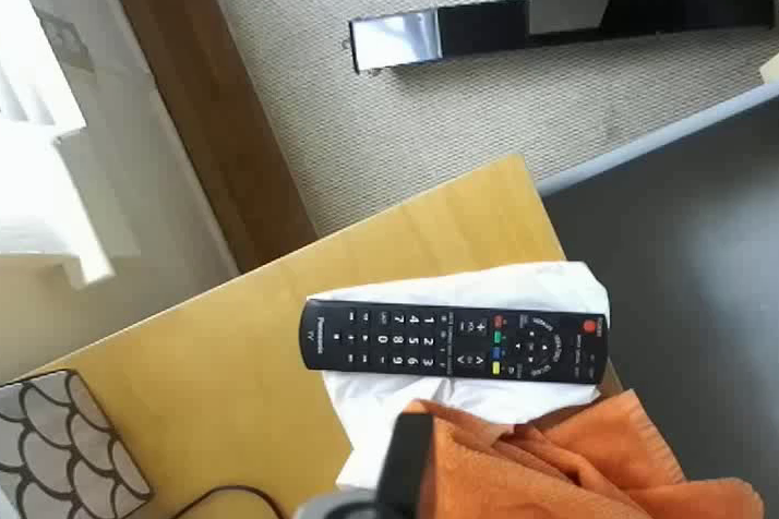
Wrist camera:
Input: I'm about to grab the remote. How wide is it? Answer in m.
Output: 0.049 metres
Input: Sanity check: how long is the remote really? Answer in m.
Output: 0.213 metres
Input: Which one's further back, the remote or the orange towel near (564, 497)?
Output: the remote
